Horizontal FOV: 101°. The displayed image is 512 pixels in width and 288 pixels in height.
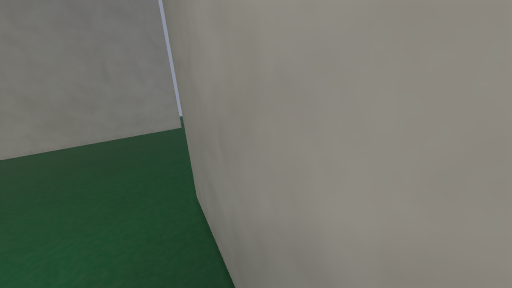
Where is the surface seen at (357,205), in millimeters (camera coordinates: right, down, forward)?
(158, 96, 332)

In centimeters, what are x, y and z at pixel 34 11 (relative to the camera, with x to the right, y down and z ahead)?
(-290.5, -173.8, 278.5)

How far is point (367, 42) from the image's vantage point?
26.1 cm

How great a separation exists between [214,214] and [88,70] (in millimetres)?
3288

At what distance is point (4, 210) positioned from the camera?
2.171m

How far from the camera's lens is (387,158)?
0.271 meters

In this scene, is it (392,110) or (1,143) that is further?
(1,143)

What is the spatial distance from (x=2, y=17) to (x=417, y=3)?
4.417m

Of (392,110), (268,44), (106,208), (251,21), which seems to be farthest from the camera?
(106,208)

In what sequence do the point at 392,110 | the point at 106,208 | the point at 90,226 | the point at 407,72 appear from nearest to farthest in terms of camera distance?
the point at 407,72
the point at 392,110
the point at 90,226
the point at 106,208

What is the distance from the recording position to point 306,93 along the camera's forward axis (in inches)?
14.95

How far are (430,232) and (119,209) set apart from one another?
2.535m

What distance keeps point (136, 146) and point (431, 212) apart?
391.1cm

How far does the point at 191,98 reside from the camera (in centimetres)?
134.8

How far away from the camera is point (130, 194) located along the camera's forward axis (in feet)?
7.743

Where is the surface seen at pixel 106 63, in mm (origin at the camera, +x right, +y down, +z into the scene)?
(-2343, -1261, 3327)

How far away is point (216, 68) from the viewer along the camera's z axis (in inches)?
31.05

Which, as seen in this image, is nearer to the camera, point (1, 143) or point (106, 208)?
point (106, 208)

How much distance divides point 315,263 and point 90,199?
2.671 m

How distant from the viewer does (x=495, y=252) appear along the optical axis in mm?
197

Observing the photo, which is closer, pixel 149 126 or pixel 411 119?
pixel 411 119

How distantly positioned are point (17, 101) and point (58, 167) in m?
1.145

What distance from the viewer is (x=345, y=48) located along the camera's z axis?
290 mm
